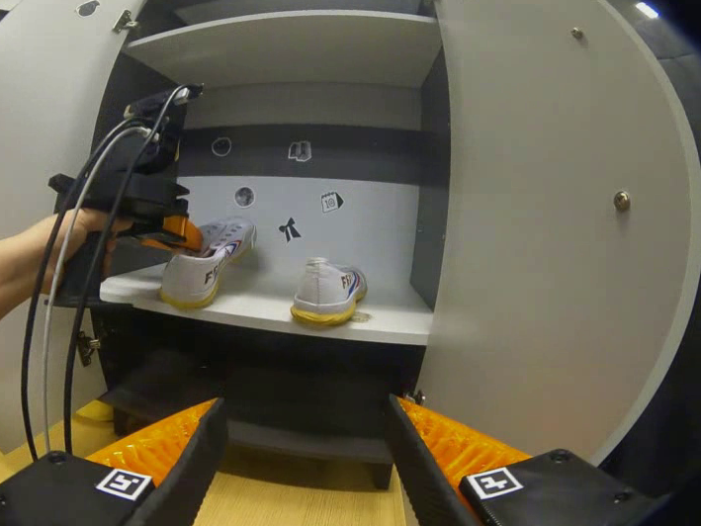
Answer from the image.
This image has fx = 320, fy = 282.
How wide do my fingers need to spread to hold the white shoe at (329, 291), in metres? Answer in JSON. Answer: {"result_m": 0.064}
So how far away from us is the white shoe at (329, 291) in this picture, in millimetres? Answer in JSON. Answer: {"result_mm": 321}
